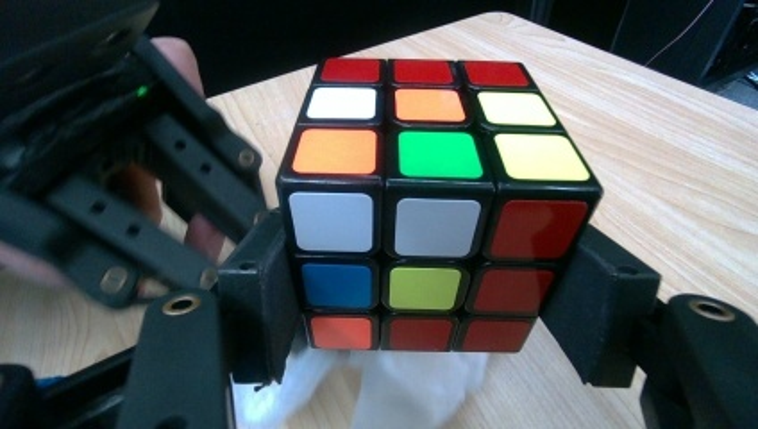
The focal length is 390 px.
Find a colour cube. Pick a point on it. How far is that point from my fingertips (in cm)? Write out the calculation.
Where the fingertips would meet: pixel (409, 236), depth ≈ 11.2 cm
Colour cube: pixel (438, 185), depth ≈ 6.0 cm
Forward = object depth - fingertip depth = 6.0 - 11.2 = -5.2 cm
Right of the fingertips ≈ 0.0 cm
Down from the fingertips ≈ -1.1 cm
Distance = √(forward² + right² + down²) = √((-5.2)² + 0.0² + (-1.1)²) = 5.3 cm
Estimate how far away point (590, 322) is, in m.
0.07
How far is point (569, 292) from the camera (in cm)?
7.2
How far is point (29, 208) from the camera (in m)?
0.09
